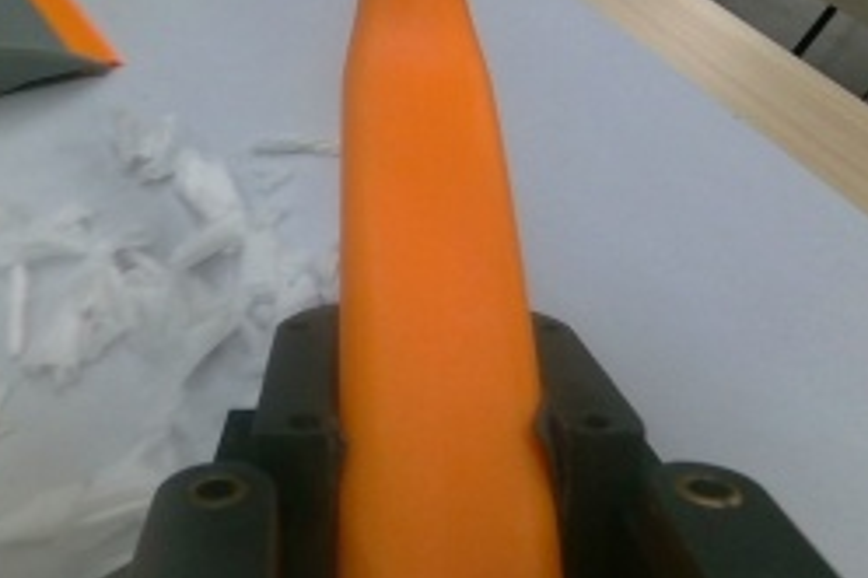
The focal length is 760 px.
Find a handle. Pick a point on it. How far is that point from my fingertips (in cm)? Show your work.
Where the fingertips would meet: at (411, 383), depth ≈ 11.2 cm
Handle: at (435, 341), depth ≈ 8.6 cm
Ahead = object depth - fingertip depth = 8.6 - 11.2 = -2.6 cm
Right of the fingertips ≈ 0.1 cm
Down from the fingertips ≈ -0.7 cm
Total distance = √(ahead² + right² + down²) = √((-2.6)² + 0.1² + (-0.7)²) = 2.7 cm
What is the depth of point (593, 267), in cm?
23.9
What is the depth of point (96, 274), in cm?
21.5
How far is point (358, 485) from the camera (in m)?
0.081
